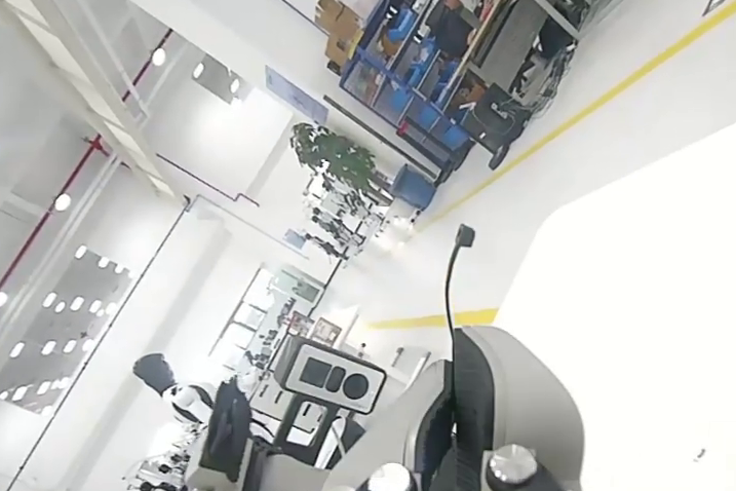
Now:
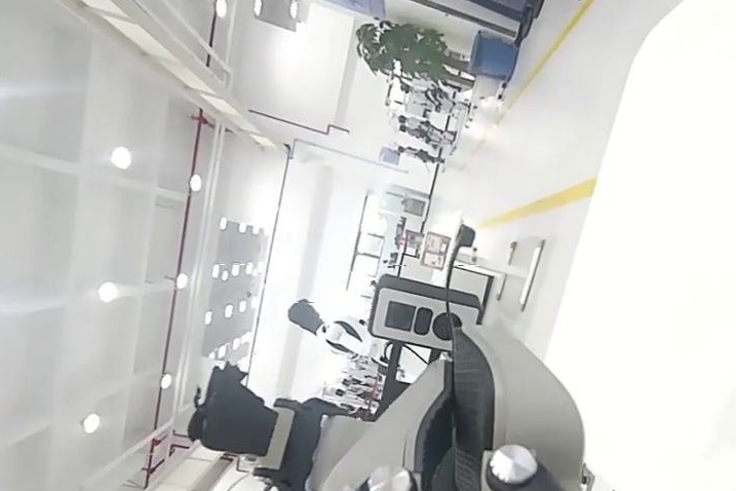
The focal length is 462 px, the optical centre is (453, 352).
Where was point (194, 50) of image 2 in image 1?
[114, 82]
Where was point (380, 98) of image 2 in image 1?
[299, 186]
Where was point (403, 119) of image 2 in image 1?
[317, 211]
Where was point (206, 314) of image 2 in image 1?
[16, 346]
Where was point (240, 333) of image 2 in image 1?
[55, 376]
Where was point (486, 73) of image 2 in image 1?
[404, 198]
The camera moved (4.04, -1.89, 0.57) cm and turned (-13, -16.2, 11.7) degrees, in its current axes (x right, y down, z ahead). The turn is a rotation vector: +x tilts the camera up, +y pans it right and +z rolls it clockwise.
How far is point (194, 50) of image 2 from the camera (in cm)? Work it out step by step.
Same point in image 1: (114, 82)
Lens distortion: small
Without the rotation = (114, 82) rotated by (13, 16.2, -11.7) degrees = (199, 49)
Shift in x = 199 - 194 = 5 px, too small to triangulate
Estimated depth ~ 587.1 cm
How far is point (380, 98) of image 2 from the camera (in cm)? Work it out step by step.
Same point in image 1: (299, 186)
Lens distortion: small
Without the rotation = (299, 186) rotated by (13, 16.2, -11.7) degrees = (384, 95)
Shift in x = 384 - 380 = 4 px, too small to triangulate
Estimated depth ~ 663.7 cm
